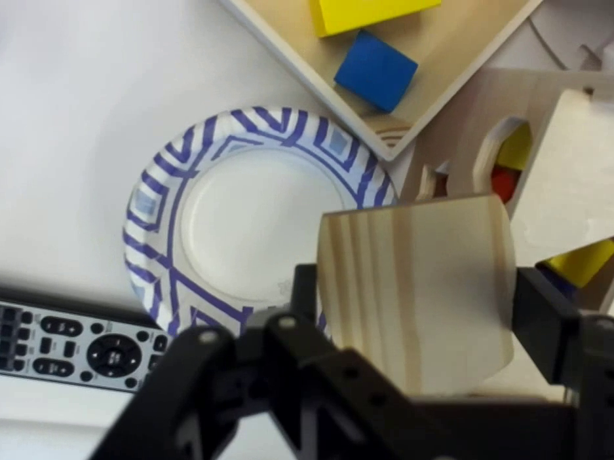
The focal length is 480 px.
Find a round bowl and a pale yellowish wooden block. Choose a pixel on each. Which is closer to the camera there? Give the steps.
Round bowl: at (262, 223), depth ≈ 28.2 cm
Pale yellowish wooden block: at (415, 287), depth ≈ 15.6 cm
Depths: 15.6 < 28.2
Answer: pale yellowish wooden block
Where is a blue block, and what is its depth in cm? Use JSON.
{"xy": [376, 70], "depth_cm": 24.6}
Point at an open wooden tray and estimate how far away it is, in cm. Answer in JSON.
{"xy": [470, 26], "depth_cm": 25.9}
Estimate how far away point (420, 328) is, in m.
0.156
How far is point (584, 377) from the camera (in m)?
0.093
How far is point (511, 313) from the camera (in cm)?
16.0
